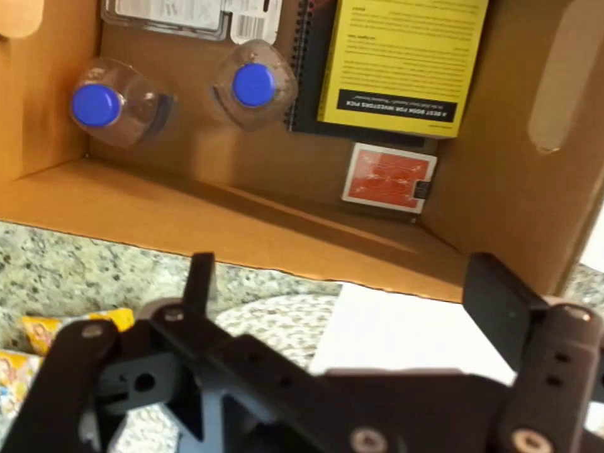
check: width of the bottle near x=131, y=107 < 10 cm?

yes

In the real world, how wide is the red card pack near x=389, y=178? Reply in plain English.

roughly 6.6 cm

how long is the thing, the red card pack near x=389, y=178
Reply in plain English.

Around 9.4 cm long.

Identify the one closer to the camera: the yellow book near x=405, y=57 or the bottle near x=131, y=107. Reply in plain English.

The bottle.

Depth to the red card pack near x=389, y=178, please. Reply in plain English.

51.4 cm, roughly.

